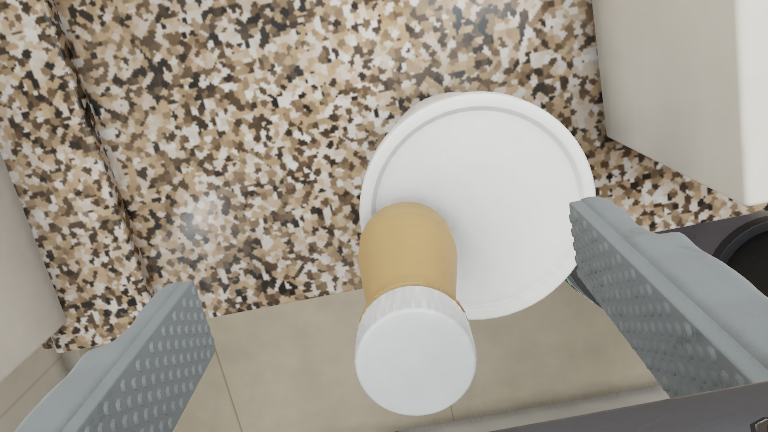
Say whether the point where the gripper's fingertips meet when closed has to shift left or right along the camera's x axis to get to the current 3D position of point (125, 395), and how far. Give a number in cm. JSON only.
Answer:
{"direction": "left", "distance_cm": 5.6}

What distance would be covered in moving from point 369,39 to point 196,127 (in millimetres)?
113

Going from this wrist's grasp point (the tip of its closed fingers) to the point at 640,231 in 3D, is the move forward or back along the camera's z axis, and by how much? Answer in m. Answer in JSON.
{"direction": "back", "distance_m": 0.040}

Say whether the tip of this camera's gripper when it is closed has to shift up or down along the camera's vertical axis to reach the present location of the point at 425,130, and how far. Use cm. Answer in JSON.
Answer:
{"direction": "up", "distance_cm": 5.4}

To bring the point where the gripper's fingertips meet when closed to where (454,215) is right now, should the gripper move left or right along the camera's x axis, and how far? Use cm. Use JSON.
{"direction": "right", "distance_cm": 3.0}

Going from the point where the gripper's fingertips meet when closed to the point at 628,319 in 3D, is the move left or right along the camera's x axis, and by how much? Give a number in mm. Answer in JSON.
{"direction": "right", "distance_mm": 55}

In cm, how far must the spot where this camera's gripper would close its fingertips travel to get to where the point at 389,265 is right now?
2.4

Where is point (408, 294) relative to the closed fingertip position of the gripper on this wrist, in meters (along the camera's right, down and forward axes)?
(0.006, 0.004, -0.007)

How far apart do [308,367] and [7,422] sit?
596 millimetres

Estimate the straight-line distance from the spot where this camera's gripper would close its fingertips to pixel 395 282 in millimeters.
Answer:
11

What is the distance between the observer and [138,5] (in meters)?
0.346

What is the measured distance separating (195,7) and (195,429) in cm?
134.7

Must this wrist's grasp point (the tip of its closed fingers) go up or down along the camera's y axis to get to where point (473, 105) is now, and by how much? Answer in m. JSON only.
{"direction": "up", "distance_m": 0.063}

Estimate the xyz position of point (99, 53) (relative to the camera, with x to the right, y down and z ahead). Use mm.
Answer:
(-161, -92, 354)

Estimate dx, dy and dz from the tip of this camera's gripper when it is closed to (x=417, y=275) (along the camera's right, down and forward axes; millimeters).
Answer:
(10, 0, 13)

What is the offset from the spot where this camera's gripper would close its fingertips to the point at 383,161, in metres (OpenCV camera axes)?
(-0.001, -0.041, 0.074)

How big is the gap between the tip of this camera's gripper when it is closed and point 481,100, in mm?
100

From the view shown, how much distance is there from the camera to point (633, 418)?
0.069 m

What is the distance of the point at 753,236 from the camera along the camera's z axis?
0.775 metres

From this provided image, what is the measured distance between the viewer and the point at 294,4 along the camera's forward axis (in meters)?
0.346
